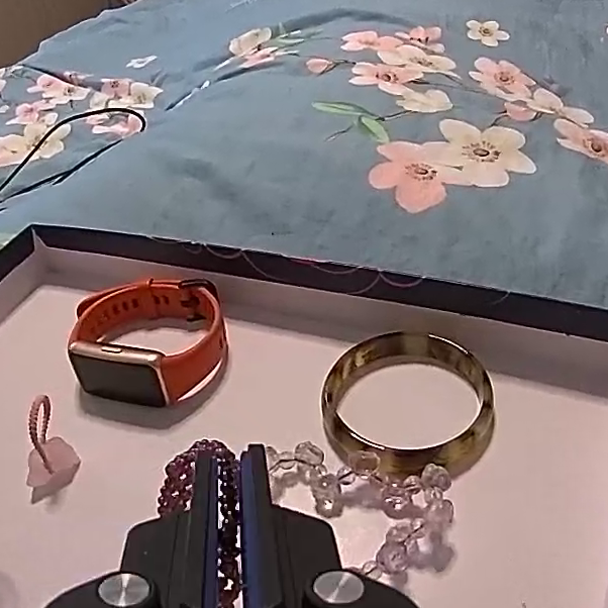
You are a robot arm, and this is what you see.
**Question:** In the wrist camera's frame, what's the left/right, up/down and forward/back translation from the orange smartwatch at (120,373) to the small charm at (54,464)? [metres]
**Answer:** Left 0.024 meters, down 0.033 meters, back 0.012 meters

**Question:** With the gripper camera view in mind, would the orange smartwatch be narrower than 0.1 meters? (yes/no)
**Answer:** Yes

